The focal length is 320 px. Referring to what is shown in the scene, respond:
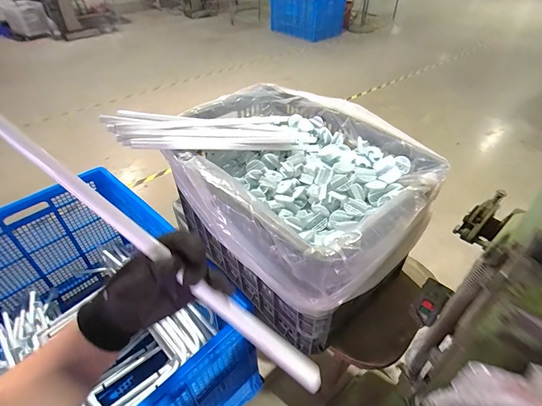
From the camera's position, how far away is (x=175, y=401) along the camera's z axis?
840 mm

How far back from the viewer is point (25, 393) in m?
0.32

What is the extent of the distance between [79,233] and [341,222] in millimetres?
1336

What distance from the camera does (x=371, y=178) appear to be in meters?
0.78

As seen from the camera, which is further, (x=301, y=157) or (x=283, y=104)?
(x=283, y=104)

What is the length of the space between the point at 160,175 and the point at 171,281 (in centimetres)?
240.3

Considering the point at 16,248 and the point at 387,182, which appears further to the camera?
the point at 16,248

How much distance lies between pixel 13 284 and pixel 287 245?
138.6 centimetres

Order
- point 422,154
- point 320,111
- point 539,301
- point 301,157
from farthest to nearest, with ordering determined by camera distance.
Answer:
1. point 320,111
2. point 301,157
3. point 422,154
4. point 539,301

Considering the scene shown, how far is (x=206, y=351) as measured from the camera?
2.640 feet

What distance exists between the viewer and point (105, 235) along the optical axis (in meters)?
1.59

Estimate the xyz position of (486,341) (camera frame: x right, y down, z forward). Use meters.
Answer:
(0.097, 0.062, 0.144)

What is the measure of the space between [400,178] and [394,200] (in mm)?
141

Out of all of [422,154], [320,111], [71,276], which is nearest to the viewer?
[422,154]

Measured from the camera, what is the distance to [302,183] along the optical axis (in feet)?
2.77

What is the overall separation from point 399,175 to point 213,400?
0.86m

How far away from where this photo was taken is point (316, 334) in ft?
2.43

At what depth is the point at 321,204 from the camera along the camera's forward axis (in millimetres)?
771

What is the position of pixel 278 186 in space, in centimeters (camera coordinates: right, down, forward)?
(2.0, -4.3, 82.8)

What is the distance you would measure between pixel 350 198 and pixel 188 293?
1.695ft

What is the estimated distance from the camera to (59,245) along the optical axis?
1456 millimetres

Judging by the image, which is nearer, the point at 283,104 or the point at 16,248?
the point at 283,104

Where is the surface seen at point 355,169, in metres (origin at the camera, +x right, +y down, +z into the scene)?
(0.216, -0.086, 0.818)
